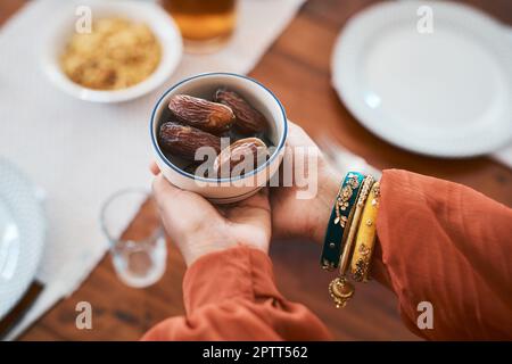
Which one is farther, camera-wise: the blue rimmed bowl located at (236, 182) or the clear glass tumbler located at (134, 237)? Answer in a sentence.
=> From the camera's viewpoint, the farther of the blue rimmed bowl located at (236, 182) and the clear glass tumbler located at (134, 237) is the clear glass tumbler.
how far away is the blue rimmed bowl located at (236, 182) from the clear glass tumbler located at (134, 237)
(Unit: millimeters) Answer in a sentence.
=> A string stretched from the clear glass tumbler located at (134, 237) to the blue rimmed bowl located at (236, 182) would measure 209 millimeters.
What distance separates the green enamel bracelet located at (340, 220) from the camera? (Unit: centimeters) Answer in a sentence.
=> Relative to the camera, the green enamel bracelet located at (340, 220) sits at a depth of 65.3 centimeters.
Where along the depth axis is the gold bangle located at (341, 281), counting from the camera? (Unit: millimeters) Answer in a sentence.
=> The distance between the lens and the gold bangle located at (341, 281) is 694 millimeters.
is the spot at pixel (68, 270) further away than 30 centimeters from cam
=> yes
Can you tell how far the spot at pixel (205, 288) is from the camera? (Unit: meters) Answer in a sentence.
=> In this image, the depth of the spot at pixel (205, 288) is roughly 0.597 meters.
